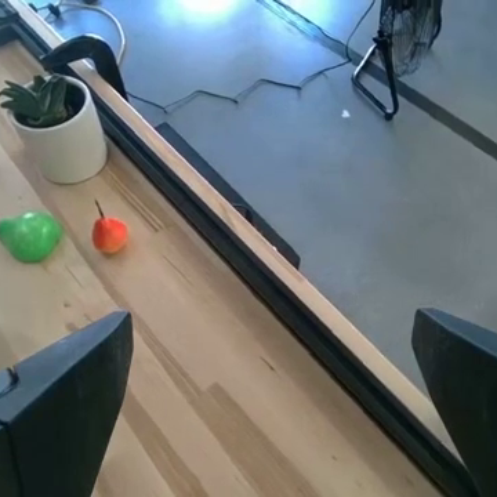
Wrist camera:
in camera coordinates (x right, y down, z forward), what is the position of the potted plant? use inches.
(-6.2, -4.3, 15.5)
